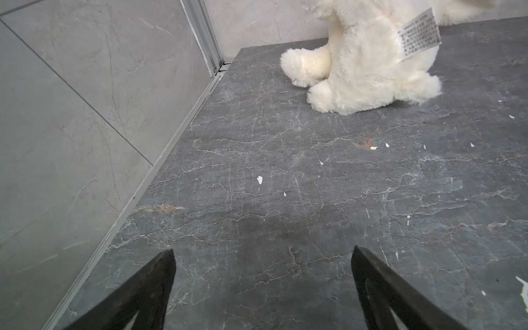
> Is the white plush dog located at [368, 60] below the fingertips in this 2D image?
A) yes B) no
B)
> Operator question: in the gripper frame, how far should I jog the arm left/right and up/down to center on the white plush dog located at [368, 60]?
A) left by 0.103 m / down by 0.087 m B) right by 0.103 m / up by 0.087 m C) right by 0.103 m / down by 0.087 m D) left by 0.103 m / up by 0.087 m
B)
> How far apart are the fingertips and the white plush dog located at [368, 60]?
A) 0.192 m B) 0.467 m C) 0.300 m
A)
